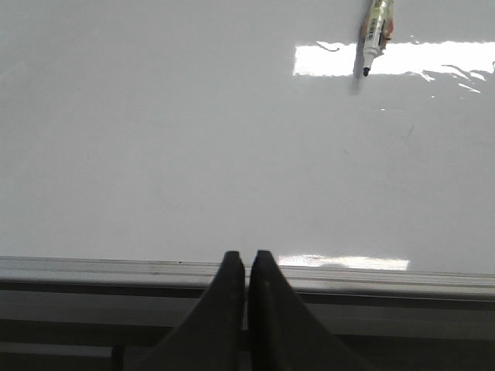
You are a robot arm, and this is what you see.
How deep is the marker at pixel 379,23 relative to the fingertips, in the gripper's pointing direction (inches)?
11.2 inches
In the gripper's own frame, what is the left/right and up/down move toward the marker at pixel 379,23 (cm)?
right 12.7 centimetres / up 7.4 centimetres
